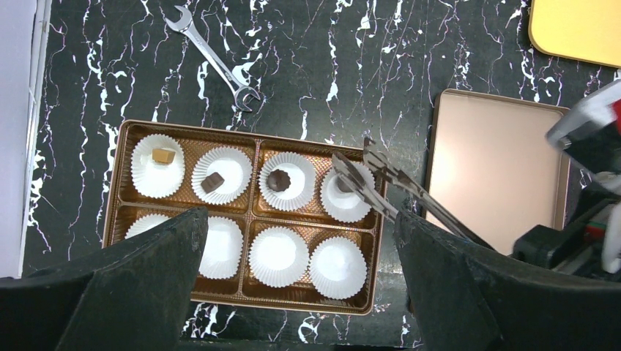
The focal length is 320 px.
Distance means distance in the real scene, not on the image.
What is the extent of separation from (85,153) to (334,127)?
0.332m

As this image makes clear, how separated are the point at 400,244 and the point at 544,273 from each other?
0.220 ft

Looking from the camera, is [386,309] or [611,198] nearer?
[611,198]

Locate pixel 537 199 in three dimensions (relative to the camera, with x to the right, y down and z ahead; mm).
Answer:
(336, 31, 453)

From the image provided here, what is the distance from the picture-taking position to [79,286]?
0.066 m

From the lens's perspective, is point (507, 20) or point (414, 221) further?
point (507, 20)

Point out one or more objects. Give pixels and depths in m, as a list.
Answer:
- copper box (371,285): 0.387 m
- dark chunk (341,184): 0.403 m

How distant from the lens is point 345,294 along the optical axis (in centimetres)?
39.6

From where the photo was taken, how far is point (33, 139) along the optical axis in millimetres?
409

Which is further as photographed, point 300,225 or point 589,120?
point 300,225

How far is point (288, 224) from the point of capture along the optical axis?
40.0 cm

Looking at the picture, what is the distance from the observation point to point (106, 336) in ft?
0.246

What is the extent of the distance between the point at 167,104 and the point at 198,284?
237mm

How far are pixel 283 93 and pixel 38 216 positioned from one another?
1.178ft

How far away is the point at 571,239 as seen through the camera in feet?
0.492

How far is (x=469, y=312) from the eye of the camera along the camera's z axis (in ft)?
0.271

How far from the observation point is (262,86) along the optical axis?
1.413ft

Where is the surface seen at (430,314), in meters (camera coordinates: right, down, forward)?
(0.043, 0.046, 0.107)
